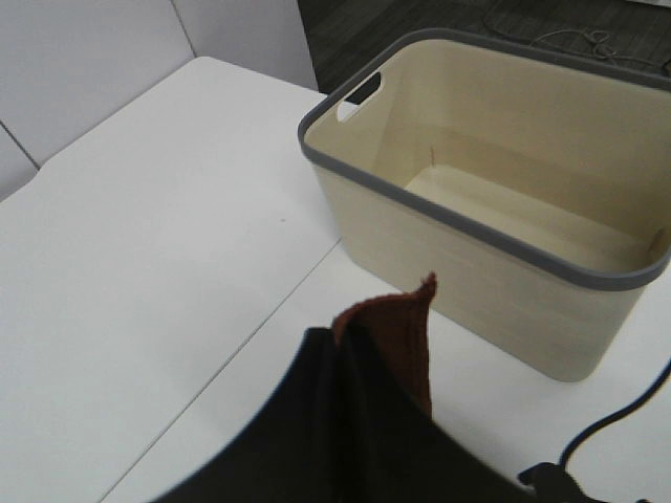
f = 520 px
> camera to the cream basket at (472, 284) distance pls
Around 0.49 m.
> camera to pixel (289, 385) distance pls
Around 0.09 m.
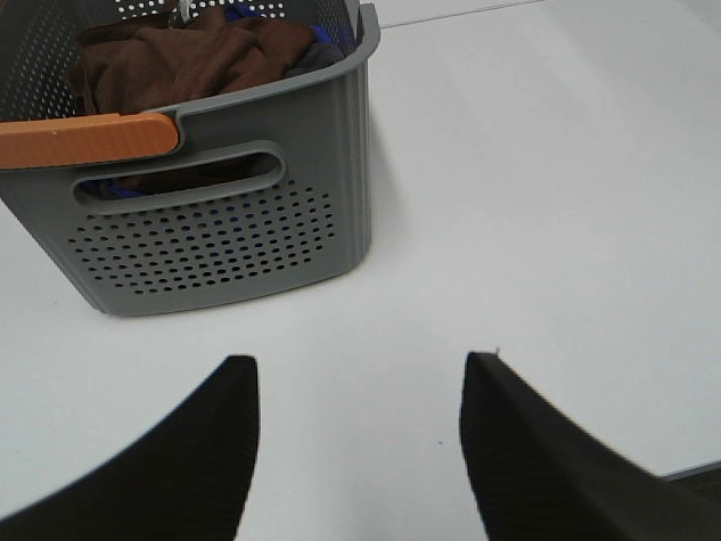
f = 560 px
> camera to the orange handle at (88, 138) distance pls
Around 0.29 m.
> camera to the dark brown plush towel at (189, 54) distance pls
Around 0.42 m.
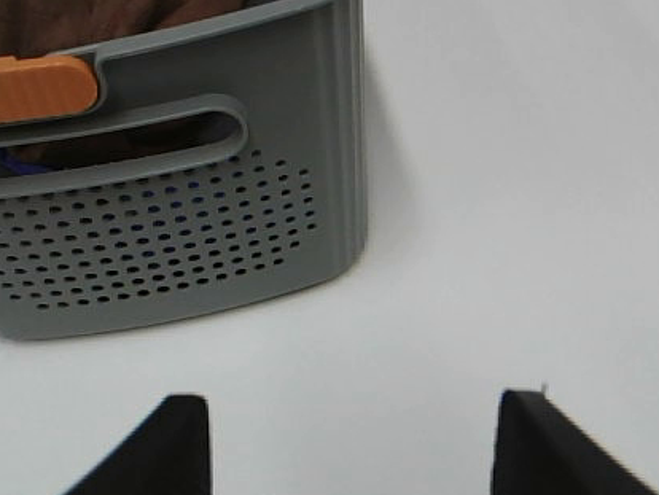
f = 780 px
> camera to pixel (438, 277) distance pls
Around 0.46 m.
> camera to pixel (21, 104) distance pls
Around 0.30 m.
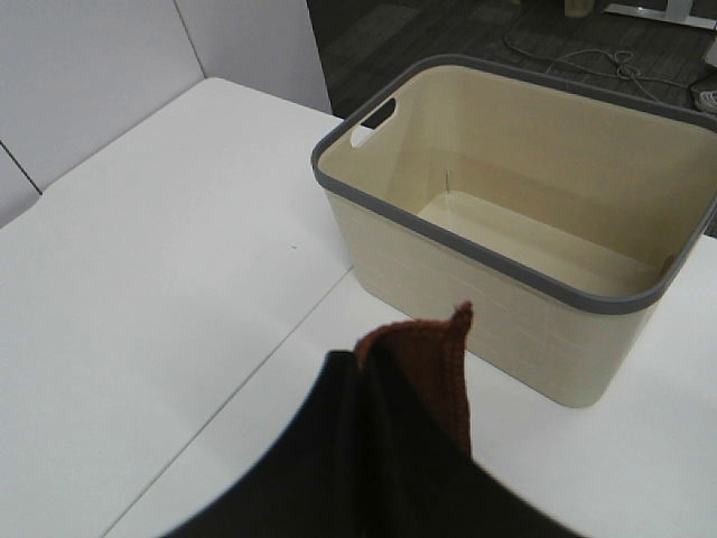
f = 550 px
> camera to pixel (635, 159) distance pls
Around 0.58 m.
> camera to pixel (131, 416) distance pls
Around 0.65 m.
